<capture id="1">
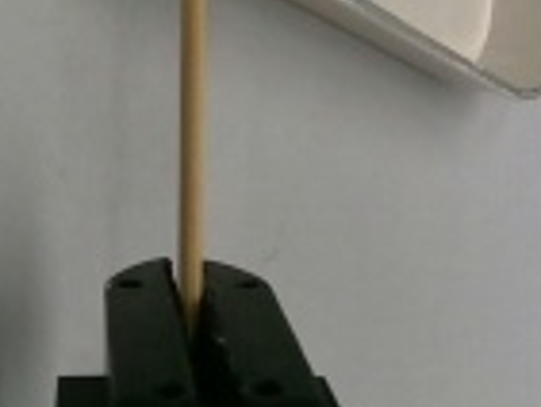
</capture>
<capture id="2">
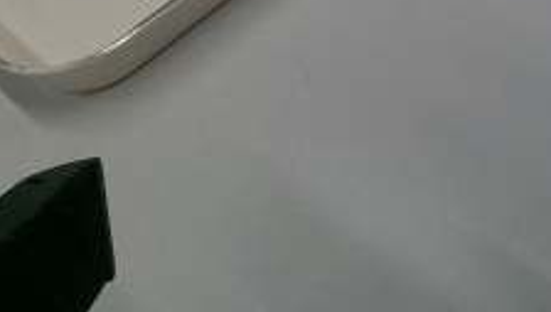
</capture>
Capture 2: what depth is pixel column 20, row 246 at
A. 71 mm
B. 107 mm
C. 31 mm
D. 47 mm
A.
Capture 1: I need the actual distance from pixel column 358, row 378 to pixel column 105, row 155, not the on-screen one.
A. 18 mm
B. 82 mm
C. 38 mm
B.
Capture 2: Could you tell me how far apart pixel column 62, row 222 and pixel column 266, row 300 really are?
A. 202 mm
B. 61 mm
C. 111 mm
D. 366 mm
B.
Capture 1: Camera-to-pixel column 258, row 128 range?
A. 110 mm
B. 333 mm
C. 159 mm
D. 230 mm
C.
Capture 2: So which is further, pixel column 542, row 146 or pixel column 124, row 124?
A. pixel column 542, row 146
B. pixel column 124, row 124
B.
